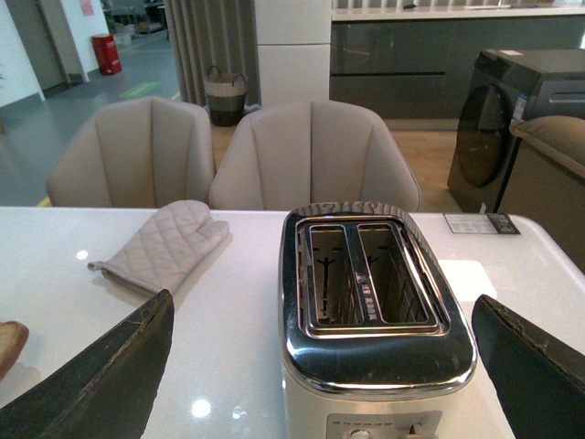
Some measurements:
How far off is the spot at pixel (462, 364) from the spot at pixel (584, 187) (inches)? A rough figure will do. It comes to 53 inches.
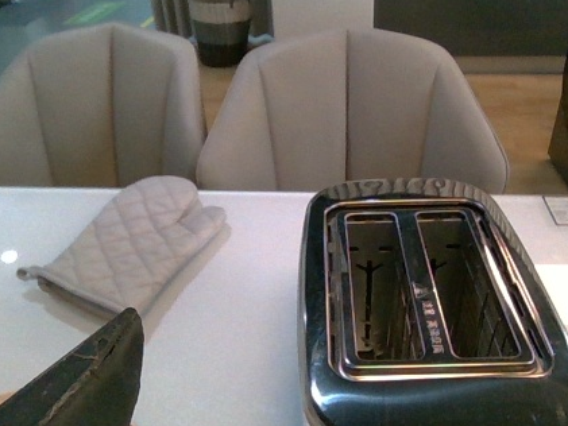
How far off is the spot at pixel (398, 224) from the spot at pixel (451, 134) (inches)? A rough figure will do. It comes to 21 inches.
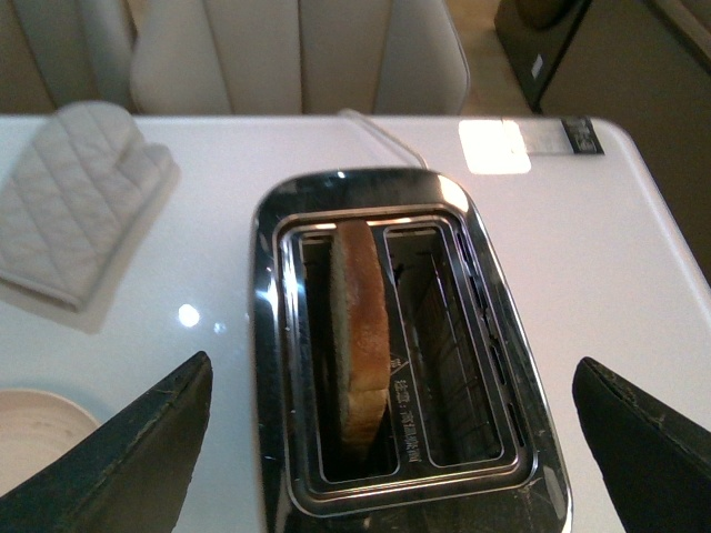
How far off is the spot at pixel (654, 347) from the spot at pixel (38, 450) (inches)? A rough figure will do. It comes to 24 inches.
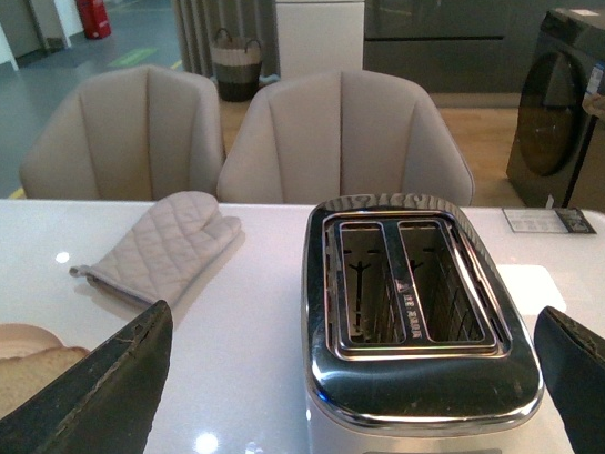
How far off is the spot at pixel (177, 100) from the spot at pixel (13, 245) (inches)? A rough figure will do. It comes to 17 inches.
